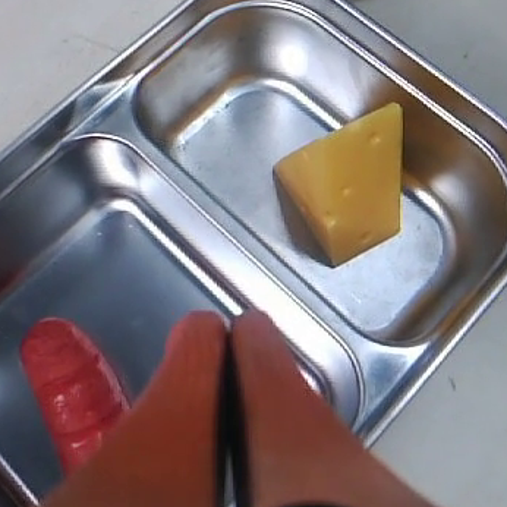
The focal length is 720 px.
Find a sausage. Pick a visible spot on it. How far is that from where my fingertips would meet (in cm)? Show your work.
Where the fingertips would meet: pixel (230, 369), depth ≈ 12.0 cm
Sausage: pixel (76, 386), depth ≈ 25.3 cm
Ahead = object depth - fingertip depth = 25.3 - 12.0 = 13.3 cm
Right of the fingertips ≈ -5.2 cm
Down from the fingertips ≈ 4.1 cm
Total distance = sqrt(ahead^2 + right^2 + down^2) = sqrt(13.3^2 + (-5.2)^2 + 4.1^2) = 14.9 cm
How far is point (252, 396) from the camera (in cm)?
8.9
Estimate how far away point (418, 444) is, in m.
0.265
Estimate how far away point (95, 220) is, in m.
0.300
